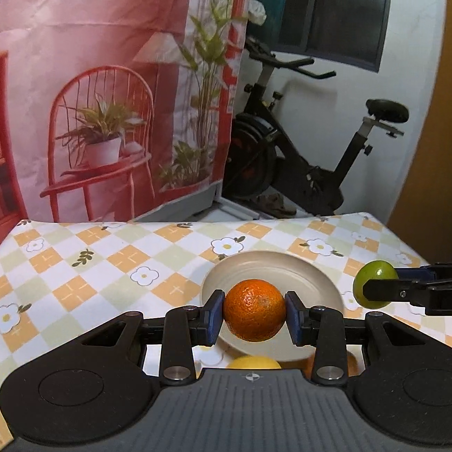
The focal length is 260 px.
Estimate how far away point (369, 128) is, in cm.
103.2
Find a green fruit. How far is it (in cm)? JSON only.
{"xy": [377, 269], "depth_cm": 21.5}
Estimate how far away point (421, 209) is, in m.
0.781
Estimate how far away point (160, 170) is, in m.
1.004
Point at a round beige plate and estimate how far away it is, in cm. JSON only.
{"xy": [288, 272], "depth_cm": 41.3}
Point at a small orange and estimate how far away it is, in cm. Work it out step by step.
Pixel: (253, 305)
Opposite edges: (254, 279), (254, 341)
Size in pixels = 341 - 279 = 62 px
Physical size ≈ 3.5 cm
Depth = focal length × physical size / size in pixels = 260 × 3.5 / 62 = 14.7 cm
